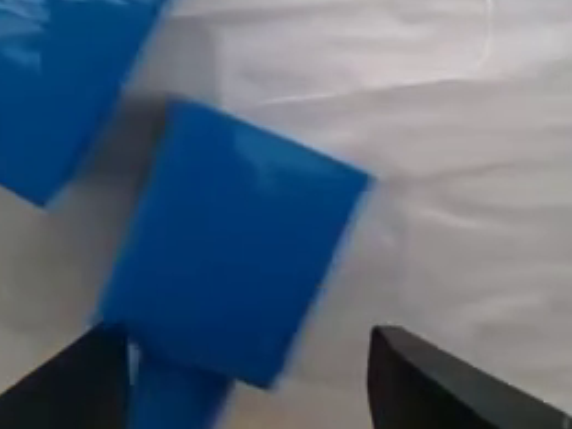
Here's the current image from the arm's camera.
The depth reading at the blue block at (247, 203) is eleven centimetres.
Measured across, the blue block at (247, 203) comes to three centimetres.
